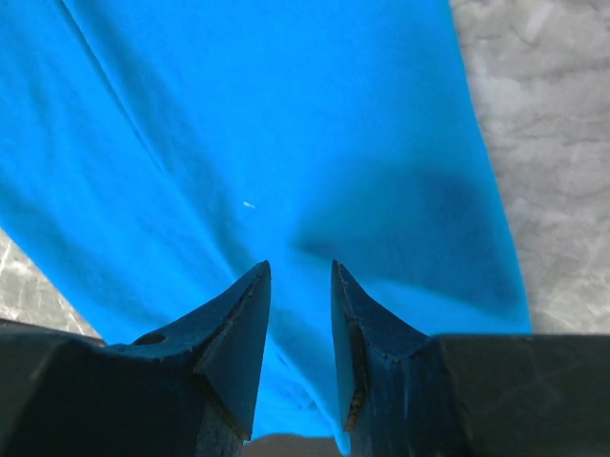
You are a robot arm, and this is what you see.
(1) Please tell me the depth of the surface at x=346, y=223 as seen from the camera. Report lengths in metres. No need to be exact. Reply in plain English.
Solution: Measured from the camera, the surface at x=346, y=223 is 0.16 m away.
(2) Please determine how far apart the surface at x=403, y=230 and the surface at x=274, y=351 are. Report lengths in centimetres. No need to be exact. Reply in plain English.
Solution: The real-world distance between the surface at x=403, y=230 and the surface at x=274, y=351 is approximately 9 cm.
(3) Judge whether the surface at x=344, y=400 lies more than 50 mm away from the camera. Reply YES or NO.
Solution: YES
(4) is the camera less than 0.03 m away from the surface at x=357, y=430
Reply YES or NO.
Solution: NO
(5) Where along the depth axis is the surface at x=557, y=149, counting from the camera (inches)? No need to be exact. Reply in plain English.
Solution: The surface at x=557, y=149 appears at a camera distance of 5 in.
